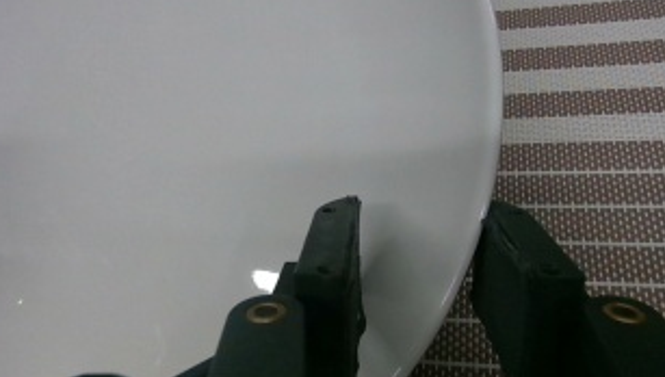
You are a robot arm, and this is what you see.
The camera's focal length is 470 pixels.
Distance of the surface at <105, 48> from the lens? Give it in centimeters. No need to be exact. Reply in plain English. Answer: From the viewpoint of this photo, the surface at <105, 48> is 17 centimeters away.
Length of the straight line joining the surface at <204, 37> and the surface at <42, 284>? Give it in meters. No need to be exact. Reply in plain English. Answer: A straight line from the surface at <204, 37> to the surface at <42, 284> would be 0.09 meters long.
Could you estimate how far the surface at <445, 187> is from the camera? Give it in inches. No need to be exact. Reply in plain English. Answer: Measured from the camera, the surface at <445, 187> is 4 inches away.
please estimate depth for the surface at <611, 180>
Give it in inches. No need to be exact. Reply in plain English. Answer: The distance from the camera to the surface at <611, 180> is 6 inches.
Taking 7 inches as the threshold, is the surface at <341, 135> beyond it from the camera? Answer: No.
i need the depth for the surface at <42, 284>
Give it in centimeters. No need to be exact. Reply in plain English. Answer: The camera is separated from the surface at <42, 284> by 15 centimeters.
